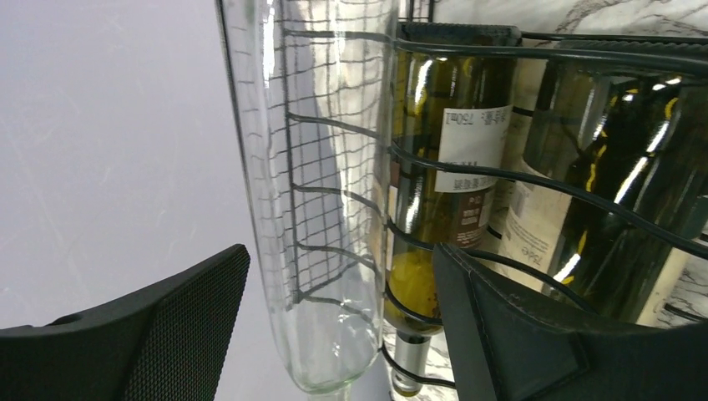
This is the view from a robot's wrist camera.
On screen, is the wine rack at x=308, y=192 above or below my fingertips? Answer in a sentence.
In the photo, the wine rack at x=308, y=192 is above the fingertips.

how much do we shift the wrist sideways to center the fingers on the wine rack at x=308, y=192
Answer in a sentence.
Lining my fingers up with the wine rack at x=308, y=192 takes a sideways move of 22 millimeters left.

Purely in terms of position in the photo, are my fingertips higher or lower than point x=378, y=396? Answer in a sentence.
In the photo, the fingertips appear higher than point x=378, y=396.

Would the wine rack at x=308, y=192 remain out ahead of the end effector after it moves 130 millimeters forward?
No.

